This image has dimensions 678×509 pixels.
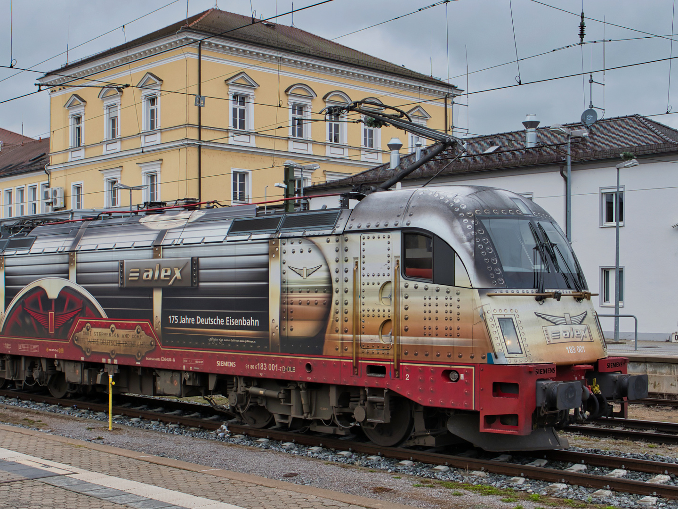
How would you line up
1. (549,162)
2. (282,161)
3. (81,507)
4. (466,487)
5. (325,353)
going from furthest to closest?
1. (282,161)
2. (549,162)
3. (325,353)
4. (466,487)
5. (81,507)

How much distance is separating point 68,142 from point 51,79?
5.09 metres

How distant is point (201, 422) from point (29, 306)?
5.25 m

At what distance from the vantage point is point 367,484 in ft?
28.6

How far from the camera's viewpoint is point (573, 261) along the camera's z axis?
413 inches

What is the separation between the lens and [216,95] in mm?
40724

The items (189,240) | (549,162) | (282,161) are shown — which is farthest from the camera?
(282,161)

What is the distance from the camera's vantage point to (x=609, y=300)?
28976mm

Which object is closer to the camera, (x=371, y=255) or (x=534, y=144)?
(x=371, y=255)

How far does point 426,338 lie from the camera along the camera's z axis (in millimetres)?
9538

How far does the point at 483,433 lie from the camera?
9.63 metres

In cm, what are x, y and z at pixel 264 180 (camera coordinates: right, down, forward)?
(-398, -395, 4303)

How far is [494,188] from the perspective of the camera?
10319 mm

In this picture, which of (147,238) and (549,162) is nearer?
(147,238)

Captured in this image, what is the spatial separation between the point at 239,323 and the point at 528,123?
22916 mm

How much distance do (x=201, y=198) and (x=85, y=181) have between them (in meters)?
9.97

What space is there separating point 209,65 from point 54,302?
2710cm

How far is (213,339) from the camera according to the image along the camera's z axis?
12.2 metres

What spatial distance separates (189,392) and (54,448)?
313cm

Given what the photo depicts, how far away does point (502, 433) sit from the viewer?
9436 mm

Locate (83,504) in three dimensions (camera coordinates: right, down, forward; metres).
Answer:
(-2.29, 2.24, 7.18)

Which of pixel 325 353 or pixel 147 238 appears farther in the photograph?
pixel 147 238

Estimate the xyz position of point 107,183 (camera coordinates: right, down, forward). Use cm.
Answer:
(-1301, -400, 4498)
